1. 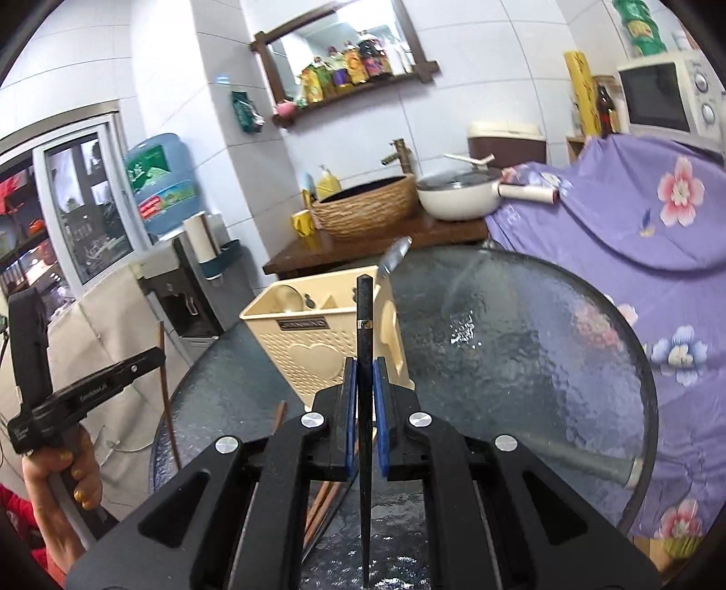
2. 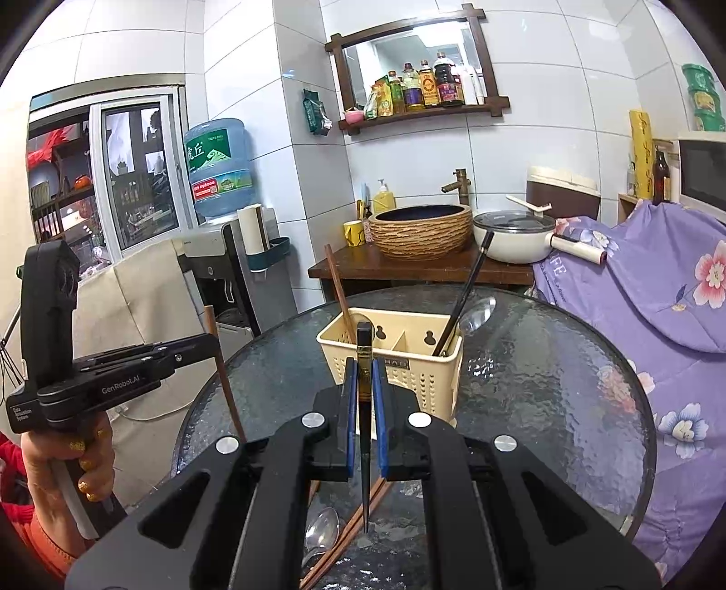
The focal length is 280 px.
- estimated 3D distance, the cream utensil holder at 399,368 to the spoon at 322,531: 194 mm
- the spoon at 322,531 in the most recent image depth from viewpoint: 204 mm
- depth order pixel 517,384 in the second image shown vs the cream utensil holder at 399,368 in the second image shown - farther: pixel 517,384 in the second image shown
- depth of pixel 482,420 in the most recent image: 318 mm
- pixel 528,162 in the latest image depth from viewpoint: 923 mm
